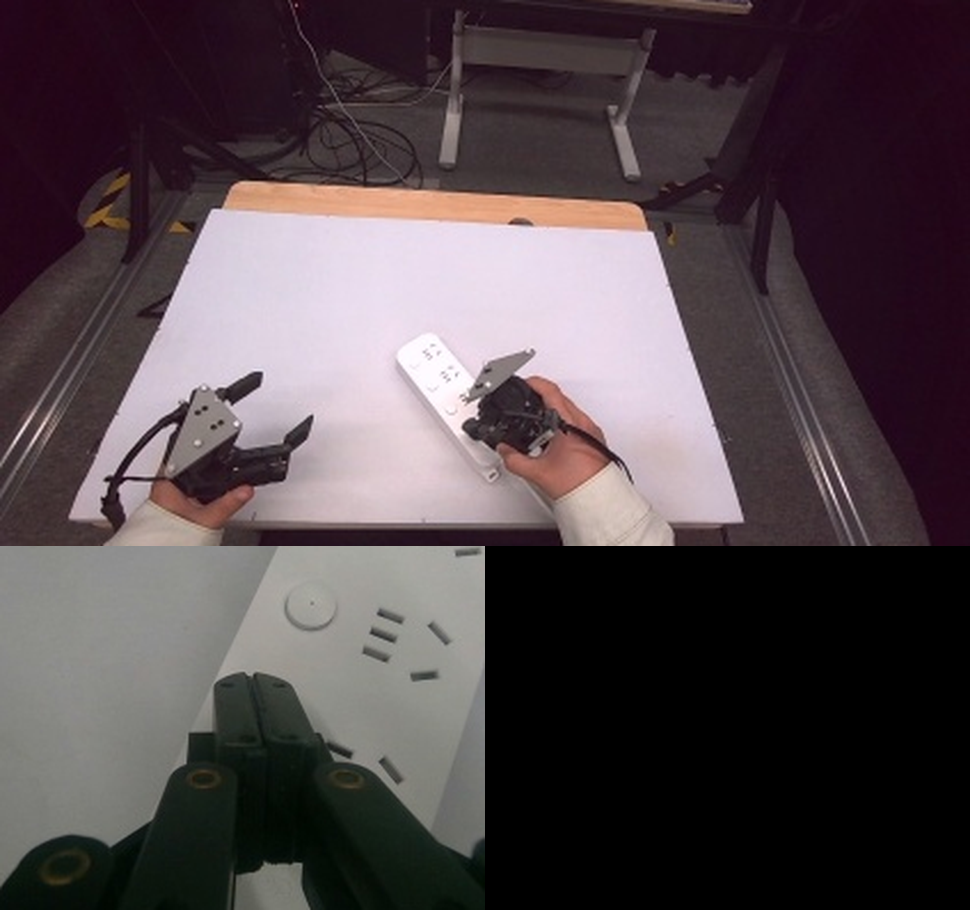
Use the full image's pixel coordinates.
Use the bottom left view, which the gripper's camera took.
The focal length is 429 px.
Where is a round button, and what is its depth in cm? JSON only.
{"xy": [311, 605], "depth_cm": 12.6}
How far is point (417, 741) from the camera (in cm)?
11.6
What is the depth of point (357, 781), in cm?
7.0
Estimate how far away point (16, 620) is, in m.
0.17
